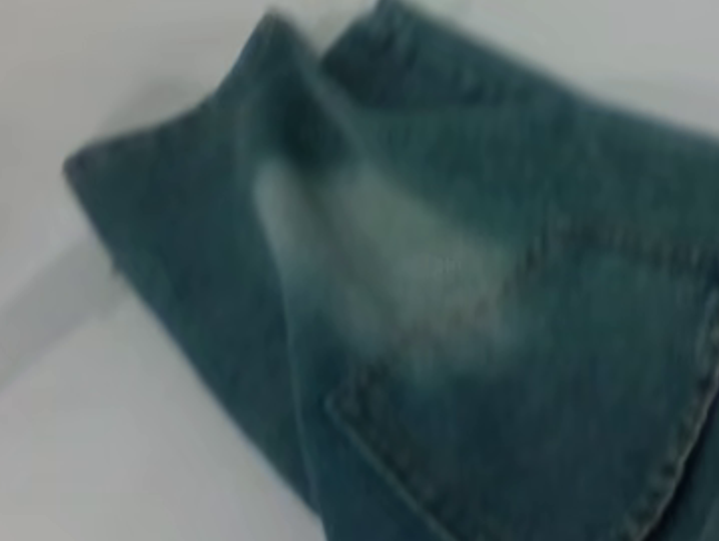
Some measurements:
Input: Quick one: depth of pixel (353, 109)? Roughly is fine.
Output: Close to 21 inches.
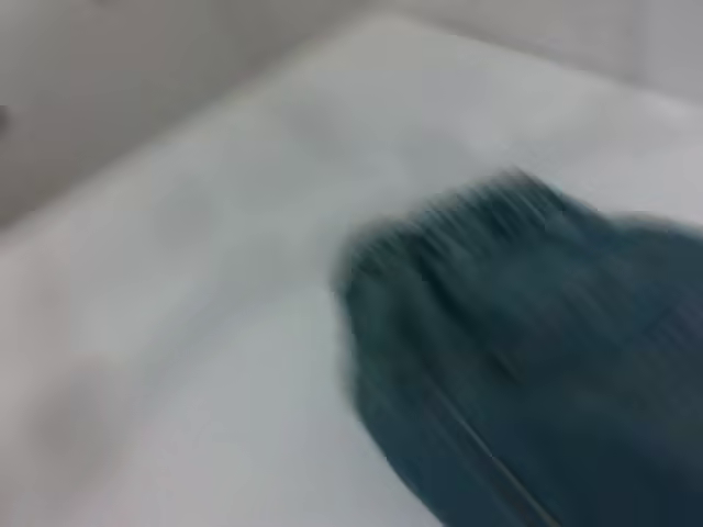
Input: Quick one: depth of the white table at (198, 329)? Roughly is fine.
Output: Close to 18 inches.
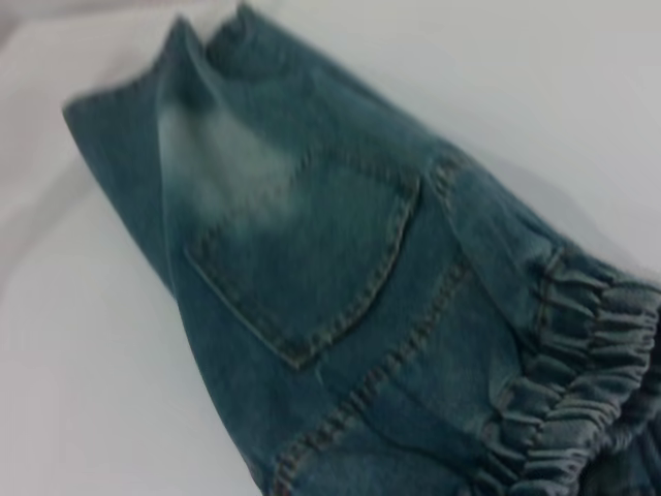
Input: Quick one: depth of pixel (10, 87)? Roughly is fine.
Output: Close to 29 inches.
